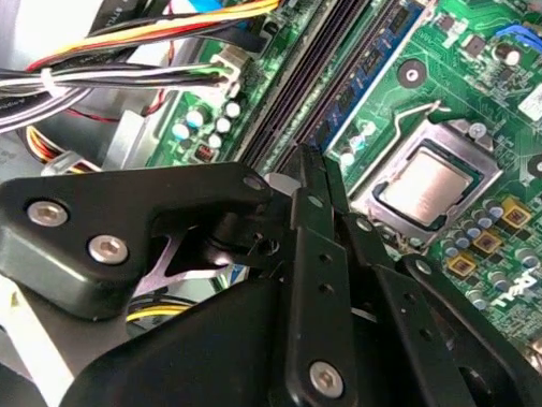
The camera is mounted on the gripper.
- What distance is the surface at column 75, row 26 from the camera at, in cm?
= 20.0
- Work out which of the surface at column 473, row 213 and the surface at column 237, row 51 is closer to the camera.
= surface at column 237, row 51
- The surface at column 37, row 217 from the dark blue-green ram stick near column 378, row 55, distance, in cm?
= 14.4
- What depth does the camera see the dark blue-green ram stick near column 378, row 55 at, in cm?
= 17.3
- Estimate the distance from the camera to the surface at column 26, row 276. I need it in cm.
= 7.2
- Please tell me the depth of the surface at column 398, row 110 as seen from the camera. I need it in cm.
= 18.4
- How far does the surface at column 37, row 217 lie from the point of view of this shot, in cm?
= 7.4
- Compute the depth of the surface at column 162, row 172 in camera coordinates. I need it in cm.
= 10.4
